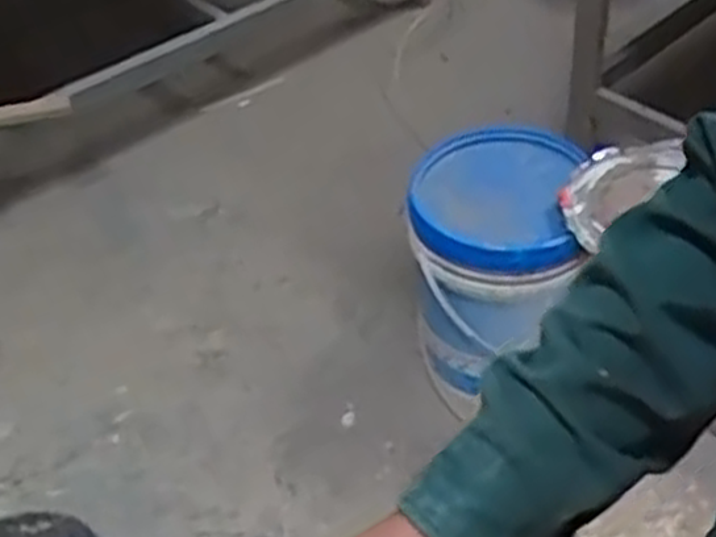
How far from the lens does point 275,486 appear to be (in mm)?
1611

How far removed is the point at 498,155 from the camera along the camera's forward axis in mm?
1572

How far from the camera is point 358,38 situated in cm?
245.3

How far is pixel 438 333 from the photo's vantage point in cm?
157.7

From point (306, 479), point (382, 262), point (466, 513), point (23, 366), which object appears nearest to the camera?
point (466, 513)

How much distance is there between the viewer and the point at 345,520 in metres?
1.527

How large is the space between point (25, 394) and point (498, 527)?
4.617 ft

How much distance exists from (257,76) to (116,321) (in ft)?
2.590

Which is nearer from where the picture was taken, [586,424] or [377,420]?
[586,424]

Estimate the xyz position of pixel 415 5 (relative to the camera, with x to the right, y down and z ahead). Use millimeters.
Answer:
(143, -654, 2479)

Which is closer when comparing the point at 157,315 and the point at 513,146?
the point at 513,146

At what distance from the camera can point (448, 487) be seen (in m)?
0.443

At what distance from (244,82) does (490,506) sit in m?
2.090

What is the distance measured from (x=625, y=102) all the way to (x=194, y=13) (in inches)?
45.83

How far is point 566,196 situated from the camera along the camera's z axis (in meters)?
1.423

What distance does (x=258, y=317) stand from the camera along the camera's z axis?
1.876 meters

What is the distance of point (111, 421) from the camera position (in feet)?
5.603

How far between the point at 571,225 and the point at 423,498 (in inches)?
39.35

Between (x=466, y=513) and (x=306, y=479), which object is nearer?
(x=466, y=513)

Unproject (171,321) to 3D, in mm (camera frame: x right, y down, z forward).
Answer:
(-329, 95, 1850)

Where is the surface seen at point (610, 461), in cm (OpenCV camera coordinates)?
(11.7, 9.0, 45.6)

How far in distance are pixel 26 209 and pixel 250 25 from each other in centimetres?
62.9

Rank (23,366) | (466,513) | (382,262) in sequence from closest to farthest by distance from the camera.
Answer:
1. (466,513)
2. (23,366)
3. (382,262)
